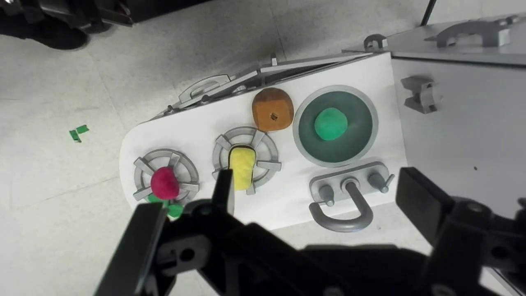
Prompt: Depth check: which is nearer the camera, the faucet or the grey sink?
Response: the faucet

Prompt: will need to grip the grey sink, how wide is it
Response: 0.161 metres

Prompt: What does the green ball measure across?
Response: 0.064 metres

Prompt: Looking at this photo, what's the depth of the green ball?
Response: 0.581 metres

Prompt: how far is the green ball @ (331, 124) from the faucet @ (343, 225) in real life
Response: 0.200 metres

